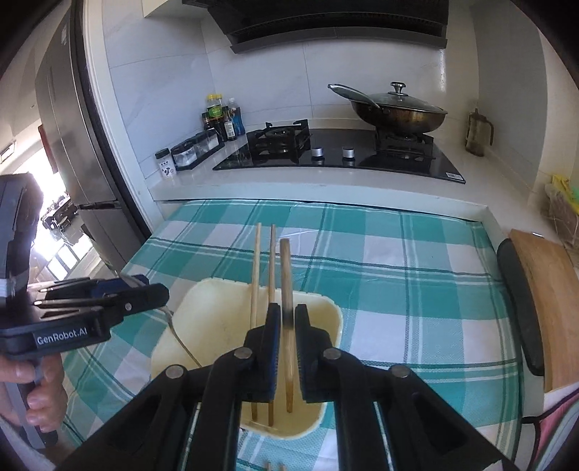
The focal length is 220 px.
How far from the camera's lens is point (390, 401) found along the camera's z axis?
0.181 ft

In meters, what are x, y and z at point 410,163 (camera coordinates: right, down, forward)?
(0.347, -0.242, 0.515)

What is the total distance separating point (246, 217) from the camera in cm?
52.6

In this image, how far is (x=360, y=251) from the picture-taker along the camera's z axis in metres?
0.40

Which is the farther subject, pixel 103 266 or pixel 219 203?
pixel 103 266

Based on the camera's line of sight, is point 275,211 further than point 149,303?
Yes

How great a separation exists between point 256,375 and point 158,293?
0.11m

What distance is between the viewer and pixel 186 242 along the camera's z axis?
50.1cm

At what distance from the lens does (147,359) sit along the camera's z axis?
0.29 meters

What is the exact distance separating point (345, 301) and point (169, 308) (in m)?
0.31

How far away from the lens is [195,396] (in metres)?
0.06

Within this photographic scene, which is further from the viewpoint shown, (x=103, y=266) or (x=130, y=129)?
(x=103, y=266)

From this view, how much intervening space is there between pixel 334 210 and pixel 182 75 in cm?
88.7

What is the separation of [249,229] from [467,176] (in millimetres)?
624

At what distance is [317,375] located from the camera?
0.243 feet

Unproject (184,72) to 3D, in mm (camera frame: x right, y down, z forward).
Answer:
(-445, -778, 661)

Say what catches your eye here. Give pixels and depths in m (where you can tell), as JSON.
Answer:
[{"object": "lidded wok", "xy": [398, 109], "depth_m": 0.436}, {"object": "wooden cutting board", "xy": [543, 297]}, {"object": "blurred chopstick", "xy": [288, 275]}, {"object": "container", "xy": [217, 308], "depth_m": 0.237}, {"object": "gas hob", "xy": [337, 152], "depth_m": 0.610}, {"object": "fridge", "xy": [62, 145]}]

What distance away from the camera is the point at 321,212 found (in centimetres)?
49.3
